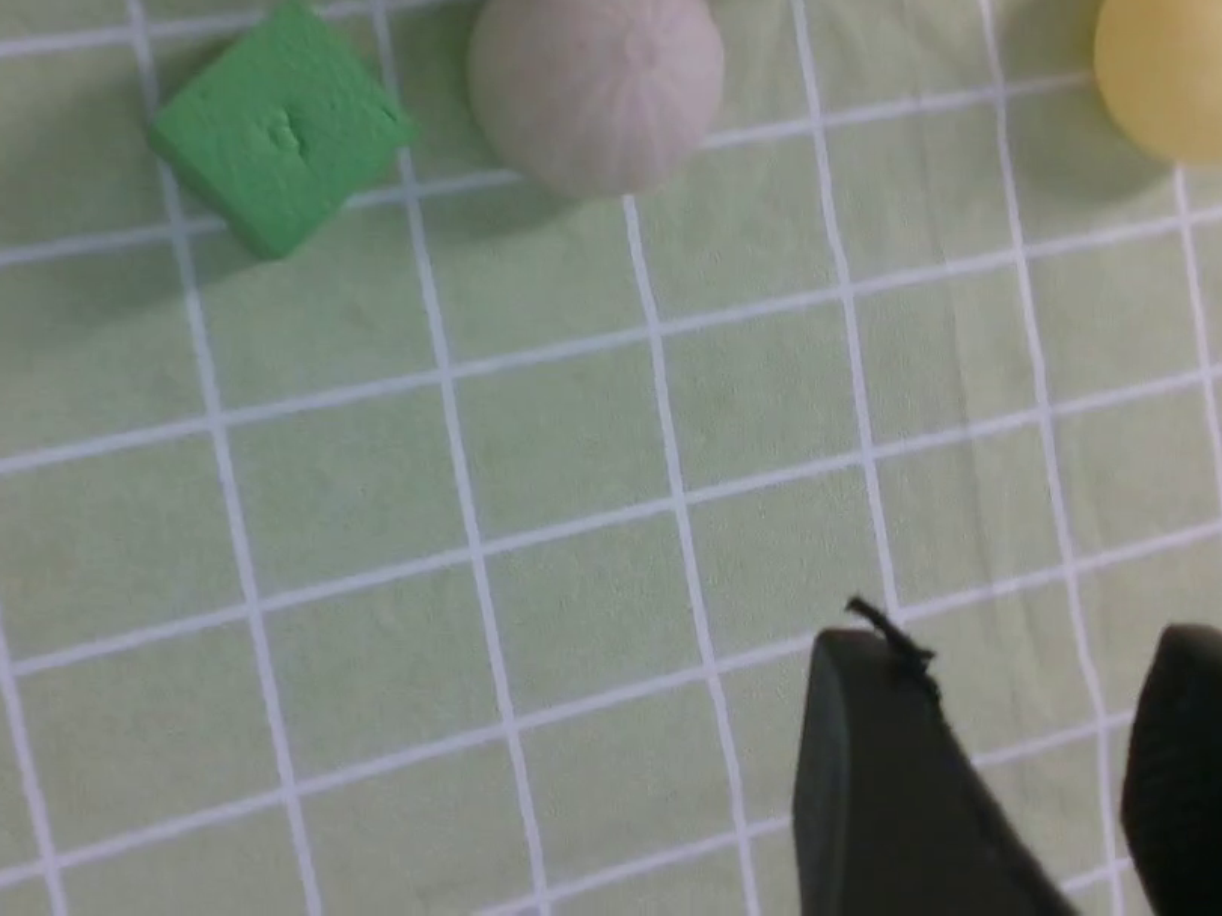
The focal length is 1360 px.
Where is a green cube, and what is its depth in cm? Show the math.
Position in the image: (284, 130)
Endpoints: (203, 198), (362, 62)
Apparent size = √((362 − 203)² + (198 − 62)²) = 209 px
True size ≈ 3.8 cm
Distance from the camera = focal length × true size ÷ apparent size = 1360 × 3.8 ÷ 209 = 24.7 cm
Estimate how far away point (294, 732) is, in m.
0.282
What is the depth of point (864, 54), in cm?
31.4
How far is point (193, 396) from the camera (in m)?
0.275
